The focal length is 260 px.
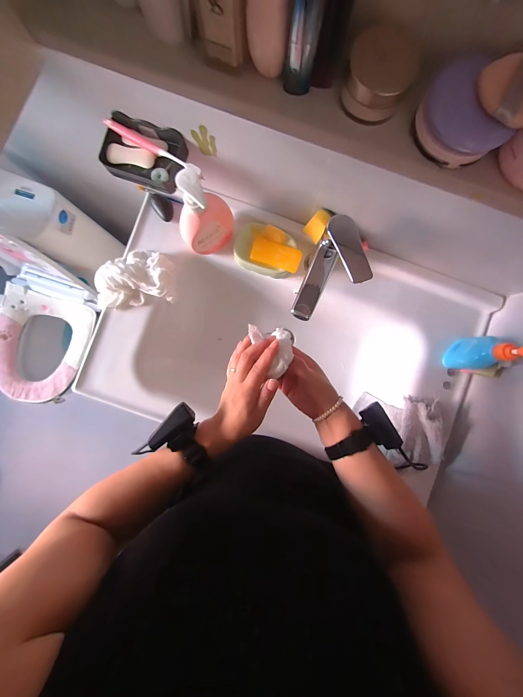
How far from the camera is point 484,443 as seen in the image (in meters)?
0.505

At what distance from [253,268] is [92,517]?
49.0 centimetres

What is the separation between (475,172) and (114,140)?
52.8cm

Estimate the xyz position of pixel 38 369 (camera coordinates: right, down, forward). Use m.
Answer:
(-0.976, 0.091, 1.155)

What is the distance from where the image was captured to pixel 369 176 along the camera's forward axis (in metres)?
0.460

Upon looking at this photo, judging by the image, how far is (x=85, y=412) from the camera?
62.40 inches

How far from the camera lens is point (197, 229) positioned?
46.2cm

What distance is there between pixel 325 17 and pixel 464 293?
58.9 cm

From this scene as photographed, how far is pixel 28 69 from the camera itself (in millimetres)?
243

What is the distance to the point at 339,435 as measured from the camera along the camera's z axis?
38.7cm

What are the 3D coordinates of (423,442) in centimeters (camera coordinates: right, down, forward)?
(34.7, 20.2, 56.7)

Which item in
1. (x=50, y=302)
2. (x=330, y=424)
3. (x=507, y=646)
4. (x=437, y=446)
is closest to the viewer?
(x=507, y=646)

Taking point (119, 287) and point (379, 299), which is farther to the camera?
point (379, 299)

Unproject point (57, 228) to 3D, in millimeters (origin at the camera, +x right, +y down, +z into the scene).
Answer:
(-539, -318, 695)

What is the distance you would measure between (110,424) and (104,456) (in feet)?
0.694

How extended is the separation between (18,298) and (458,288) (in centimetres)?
141.7

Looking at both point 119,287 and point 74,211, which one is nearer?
point 119,287

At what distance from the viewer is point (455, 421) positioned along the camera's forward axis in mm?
578

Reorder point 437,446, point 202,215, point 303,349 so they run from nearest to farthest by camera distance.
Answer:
point 202,215
point 437,446
point 303,349

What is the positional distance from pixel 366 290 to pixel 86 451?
1.865 meters

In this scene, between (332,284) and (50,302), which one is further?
(50,302)

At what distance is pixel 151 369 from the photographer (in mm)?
594

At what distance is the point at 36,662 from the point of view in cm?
15.9
